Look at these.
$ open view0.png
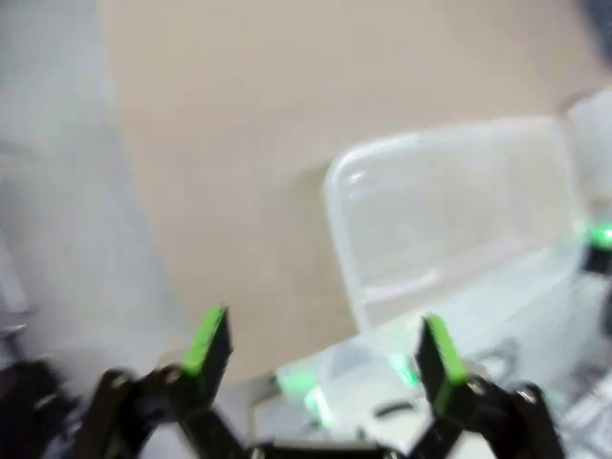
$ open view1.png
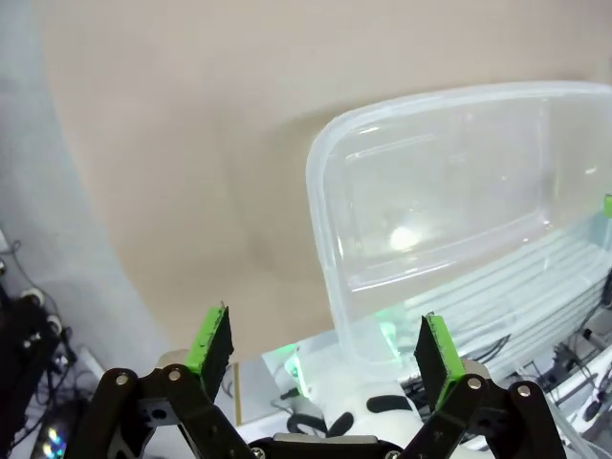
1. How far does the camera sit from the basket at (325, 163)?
Approx. 0.292 m
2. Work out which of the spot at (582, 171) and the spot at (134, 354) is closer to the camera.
The spot at (582, 171)
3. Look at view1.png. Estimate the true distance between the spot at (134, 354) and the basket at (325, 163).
Approx. 1.426 m
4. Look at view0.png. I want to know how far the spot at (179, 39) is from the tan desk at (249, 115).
Approx. 0.138 m
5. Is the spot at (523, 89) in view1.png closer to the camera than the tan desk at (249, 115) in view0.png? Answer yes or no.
Yes
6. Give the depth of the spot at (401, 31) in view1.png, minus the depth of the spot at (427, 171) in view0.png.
-0.168 m
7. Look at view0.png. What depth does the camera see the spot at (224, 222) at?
Approx. 0.386 m
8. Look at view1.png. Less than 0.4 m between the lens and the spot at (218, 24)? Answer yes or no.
Yes
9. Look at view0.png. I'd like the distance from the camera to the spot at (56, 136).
Approx. 0.893 m
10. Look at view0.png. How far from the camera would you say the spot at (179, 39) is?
Approx. 0.361 m
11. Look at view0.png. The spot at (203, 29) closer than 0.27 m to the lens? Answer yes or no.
No
